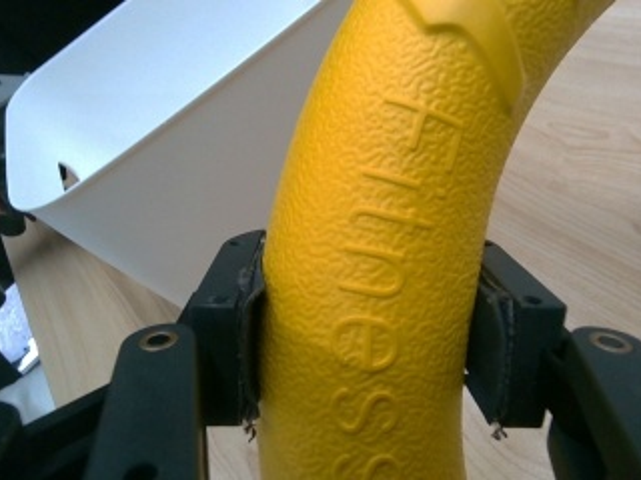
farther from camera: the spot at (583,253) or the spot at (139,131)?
The spot at (139,131) is more distant.
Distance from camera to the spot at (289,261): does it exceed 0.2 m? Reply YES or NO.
NO
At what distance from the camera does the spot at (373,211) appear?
0.068 m, roughly.
